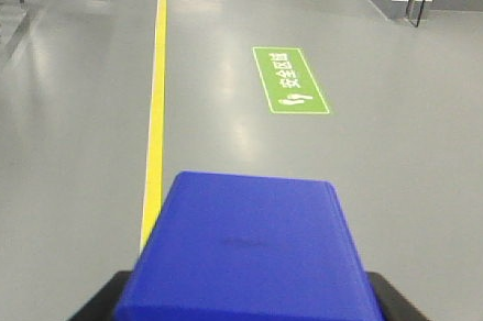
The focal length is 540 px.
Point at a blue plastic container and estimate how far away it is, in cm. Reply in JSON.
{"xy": [249, 319], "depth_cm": 9.0}
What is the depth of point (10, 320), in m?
1.34
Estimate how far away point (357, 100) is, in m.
2.52
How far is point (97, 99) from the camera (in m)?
2.33
